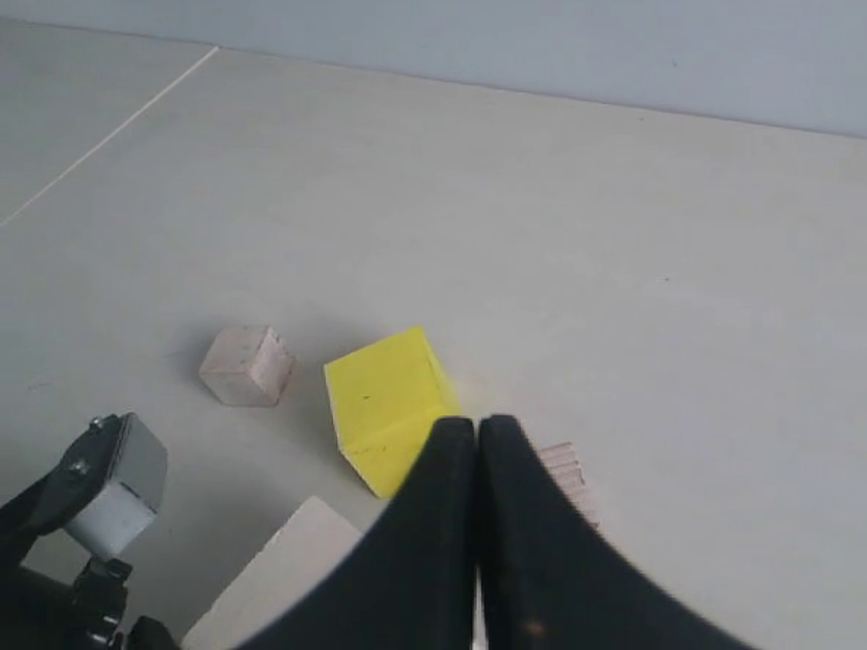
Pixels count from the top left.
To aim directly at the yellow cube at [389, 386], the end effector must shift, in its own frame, down.
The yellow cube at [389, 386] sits 279 mm from the gripper's fingertips.
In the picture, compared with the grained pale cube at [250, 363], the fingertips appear lower.
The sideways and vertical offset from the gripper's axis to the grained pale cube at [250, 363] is 139 mm left and 148 mm down.
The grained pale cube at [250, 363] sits 381 mm from the gripper's fingertips.
